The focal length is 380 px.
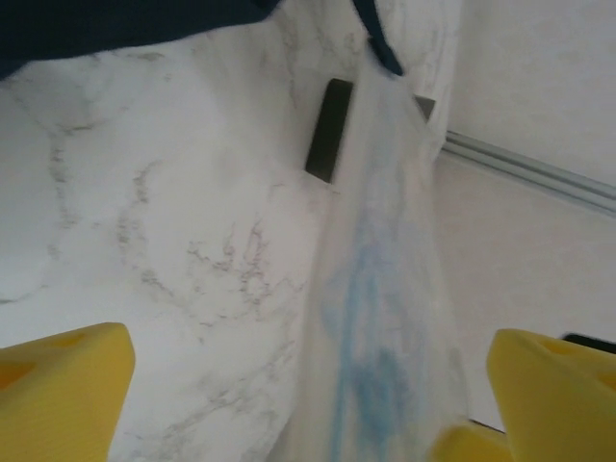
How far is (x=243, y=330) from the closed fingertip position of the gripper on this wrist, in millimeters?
219

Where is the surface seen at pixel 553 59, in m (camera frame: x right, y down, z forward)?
(0.282, -0.194, 0.421)

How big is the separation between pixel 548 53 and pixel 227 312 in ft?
1.46

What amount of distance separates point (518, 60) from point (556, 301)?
370 millimetres

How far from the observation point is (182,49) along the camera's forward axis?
5.56 inches

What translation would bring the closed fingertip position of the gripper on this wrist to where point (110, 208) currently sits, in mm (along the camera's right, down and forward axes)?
(-78, -38, 51)

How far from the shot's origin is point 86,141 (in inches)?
4.95

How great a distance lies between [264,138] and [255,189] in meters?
0.03

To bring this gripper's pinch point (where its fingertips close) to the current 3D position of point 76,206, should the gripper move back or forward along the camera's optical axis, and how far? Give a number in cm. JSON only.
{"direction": "forward", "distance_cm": 3.8}

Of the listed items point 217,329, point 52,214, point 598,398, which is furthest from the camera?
point 217,329

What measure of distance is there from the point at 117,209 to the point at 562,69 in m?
0.50

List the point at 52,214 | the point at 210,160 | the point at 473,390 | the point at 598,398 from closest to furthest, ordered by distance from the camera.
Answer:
1. the point at 598,398
2. the point at 52,214
3. the point at 210,160
4. the point at 473,390

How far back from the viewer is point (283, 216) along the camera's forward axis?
27.3 cm

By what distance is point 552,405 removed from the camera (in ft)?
0.23

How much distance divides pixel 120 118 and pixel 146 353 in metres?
0.13

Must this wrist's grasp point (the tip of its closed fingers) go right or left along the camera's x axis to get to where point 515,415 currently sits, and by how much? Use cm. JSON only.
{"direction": "right", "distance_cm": 4.6}

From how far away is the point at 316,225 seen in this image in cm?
33.4

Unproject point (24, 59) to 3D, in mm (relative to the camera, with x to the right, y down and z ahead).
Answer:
(-76, -46, 100)

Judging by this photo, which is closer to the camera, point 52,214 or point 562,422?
point 562,422

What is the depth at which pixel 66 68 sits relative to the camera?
4.38 inches

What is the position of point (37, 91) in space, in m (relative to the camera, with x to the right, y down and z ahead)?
(-0.078, -0.040, 0.108)

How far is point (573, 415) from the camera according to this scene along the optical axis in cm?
6.6

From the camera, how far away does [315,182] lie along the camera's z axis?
29.2 cm

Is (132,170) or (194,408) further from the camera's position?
(194,408)

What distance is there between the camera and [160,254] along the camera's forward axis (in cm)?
18.1

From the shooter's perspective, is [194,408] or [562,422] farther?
[194,408]

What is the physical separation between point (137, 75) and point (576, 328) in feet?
2.20
